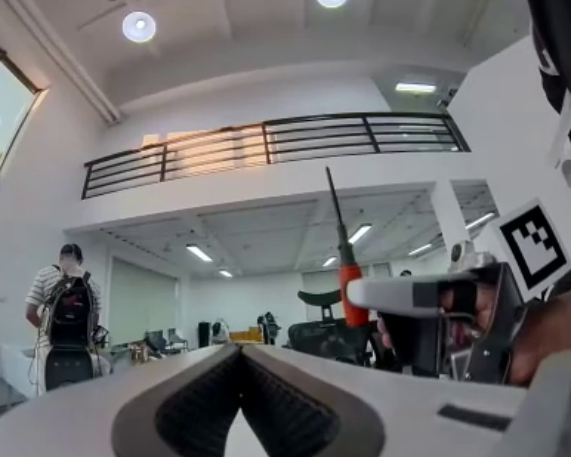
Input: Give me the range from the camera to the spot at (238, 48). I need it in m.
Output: 3.62 metres
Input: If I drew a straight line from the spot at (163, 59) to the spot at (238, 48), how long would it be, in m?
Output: 1.57 metres
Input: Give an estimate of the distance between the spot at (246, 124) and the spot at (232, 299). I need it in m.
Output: 5.62 metres
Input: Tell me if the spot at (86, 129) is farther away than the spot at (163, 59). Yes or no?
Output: No
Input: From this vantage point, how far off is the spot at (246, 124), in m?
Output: 3.10 metres
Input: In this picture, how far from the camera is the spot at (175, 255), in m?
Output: 5.08 metres
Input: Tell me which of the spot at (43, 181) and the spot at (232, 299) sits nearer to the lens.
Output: The spot at (43, 181)
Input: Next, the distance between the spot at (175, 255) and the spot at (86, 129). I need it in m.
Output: 3.46 metres
